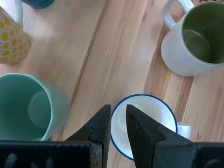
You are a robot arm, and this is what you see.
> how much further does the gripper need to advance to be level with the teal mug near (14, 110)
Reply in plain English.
89 millimetres.
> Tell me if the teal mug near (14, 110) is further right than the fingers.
Nope.
